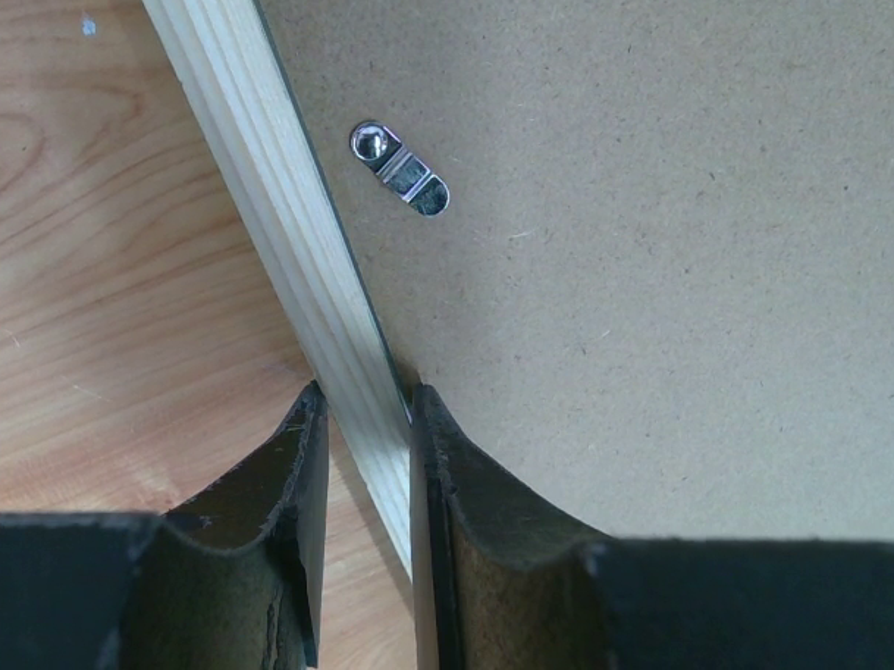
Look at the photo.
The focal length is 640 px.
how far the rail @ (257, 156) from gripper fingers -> approx 6.2 centimetres
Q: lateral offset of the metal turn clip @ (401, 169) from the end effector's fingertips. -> I'd say 0.6 centimetres right.
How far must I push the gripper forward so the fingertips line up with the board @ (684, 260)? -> The board @ (684, 260) is 2.8 centimetres ahead.
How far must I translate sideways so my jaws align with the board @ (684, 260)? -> 7.6 centimetres right or so.
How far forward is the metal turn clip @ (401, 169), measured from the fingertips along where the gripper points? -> 2.4 centimetres in the pointing direction.
